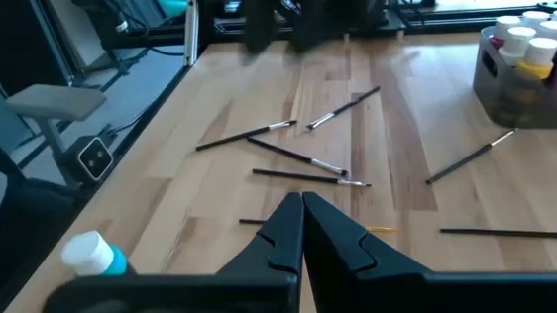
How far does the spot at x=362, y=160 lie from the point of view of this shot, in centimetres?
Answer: 39.5 cm
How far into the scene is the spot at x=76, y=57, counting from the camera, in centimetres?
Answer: 261.5 cm
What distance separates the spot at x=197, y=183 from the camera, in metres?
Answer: 0.396 m
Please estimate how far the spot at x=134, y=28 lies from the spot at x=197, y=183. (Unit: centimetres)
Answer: 58.3 cm
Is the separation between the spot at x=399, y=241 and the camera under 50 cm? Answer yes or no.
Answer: Yes
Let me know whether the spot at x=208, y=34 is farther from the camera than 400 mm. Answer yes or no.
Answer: Yes
